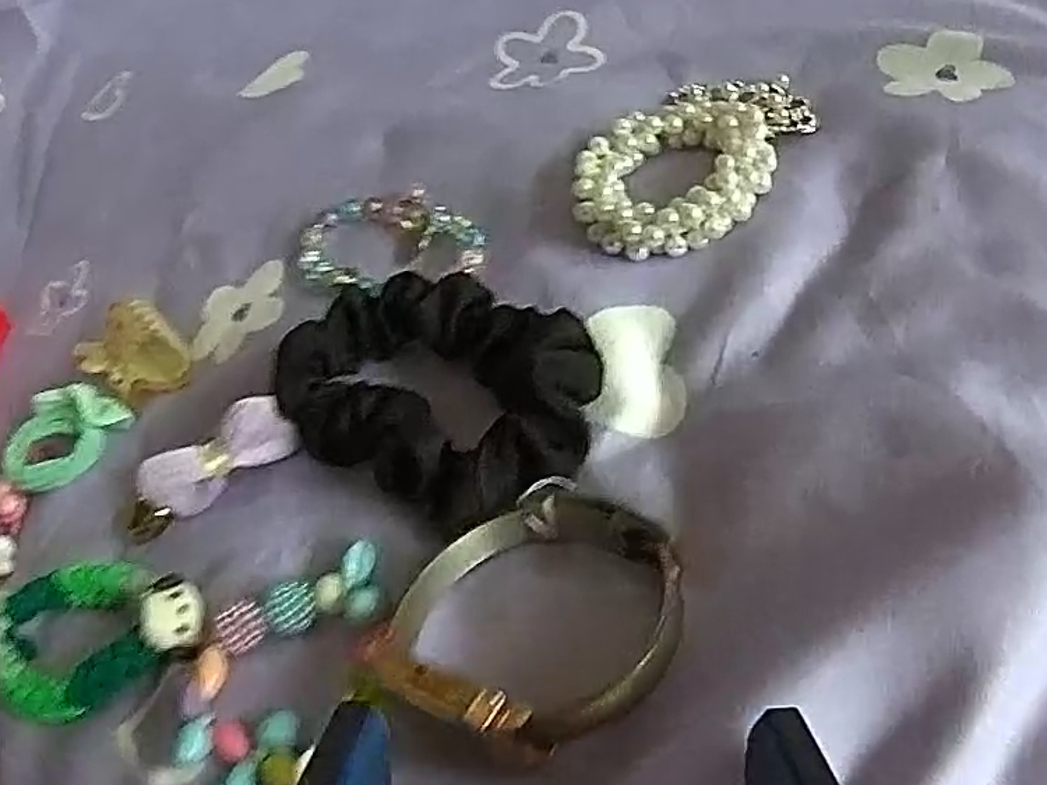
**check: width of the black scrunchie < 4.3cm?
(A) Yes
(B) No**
B

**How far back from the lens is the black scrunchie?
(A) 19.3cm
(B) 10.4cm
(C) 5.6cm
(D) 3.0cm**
A

